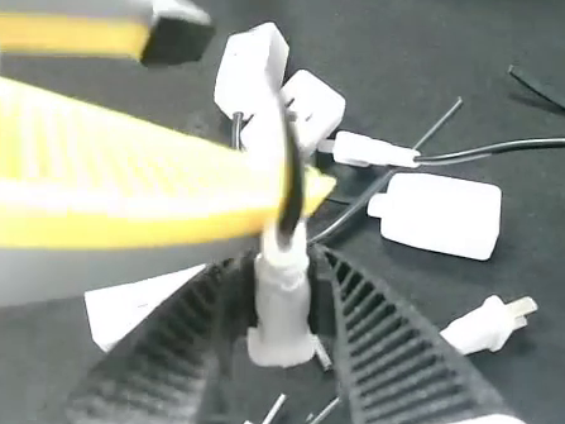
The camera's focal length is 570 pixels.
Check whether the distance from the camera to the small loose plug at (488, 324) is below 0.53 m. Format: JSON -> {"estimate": true}
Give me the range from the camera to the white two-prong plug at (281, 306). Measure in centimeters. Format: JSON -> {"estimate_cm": 11.8}
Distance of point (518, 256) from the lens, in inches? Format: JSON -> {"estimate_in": 9.7}
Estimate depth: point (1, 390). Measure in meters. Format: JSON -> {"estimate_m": 0.229}
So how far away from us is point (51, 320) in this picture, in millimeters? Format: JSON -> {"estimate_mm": 244}
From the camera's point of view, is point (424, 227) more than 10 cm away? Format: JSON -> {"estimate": true}
